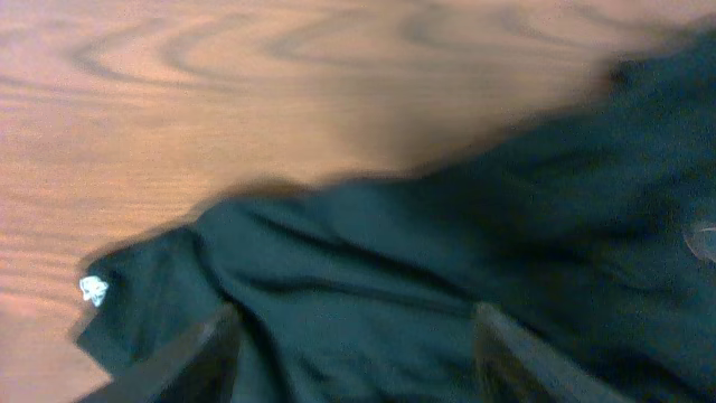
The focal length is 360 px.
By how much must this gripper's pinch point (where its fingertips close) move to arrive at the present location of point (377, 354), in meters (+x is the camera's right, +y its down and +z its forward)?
(0.018, 0.087, 0.190)

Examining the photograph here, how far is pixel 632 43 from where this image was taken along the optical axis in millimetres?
344

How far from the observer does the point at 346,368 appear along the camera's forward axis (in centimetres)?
28.3

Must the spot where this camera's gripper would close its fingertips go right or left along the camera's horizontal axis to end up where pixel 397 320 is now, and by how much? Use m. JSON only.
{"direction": "right", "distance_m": 0.035}

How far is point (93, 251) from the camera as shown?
311 mm

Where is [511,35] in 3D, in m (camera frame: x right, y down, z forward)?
(0.153, -0.160, 0.350)

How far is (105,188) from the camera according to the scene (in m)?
0.325

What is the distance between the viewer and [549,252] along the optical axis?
11.71 inches

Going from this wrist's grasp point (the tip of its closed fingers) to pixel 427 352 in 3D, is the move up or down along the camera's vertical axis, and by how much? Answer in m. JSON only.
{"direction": "down", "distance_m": 0.085}

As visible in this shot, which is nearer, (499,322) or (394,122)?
(499,322)

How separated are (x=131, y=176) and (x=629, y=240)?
428mm

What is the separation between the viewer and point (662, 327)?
10.87 inches

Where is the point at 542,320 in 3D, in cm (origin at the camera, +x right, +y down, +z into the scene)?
(14.9, 9.6, 28.6)

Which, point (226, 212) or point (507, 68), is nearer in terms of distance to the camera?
point (226, 212)

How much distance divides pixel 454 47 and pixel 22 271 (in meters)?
0.436

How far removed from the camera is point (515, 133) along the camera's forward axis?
1.065 feet

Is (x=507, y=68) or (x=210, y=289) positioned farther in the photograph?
(x=507, y=68)

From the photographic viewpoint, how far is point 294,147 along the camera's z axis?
0.329 meters

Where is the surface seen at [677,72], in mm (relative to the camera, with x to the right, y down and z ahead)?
(275, -109, 306)

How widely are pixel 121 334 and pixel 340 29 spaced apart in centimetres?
32.8

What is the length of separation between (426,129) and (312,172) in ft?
0.362

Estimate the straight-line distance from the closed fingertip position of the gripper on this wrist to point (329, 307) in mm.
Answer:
207

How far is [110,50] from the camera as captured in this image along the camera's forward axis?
1.179 feet

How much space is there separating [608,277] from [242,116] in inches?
13.43

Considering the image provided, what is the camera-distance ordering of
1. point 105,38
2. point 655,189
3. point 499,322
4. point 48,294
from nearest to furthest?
point 499,322 → point 655,189 → point 48,294 → point 105,38

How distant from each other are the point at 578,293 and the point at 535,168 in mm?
108

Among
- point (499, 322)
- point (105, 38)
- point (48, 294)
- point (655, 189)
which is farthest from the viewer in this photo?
point (105, 38)
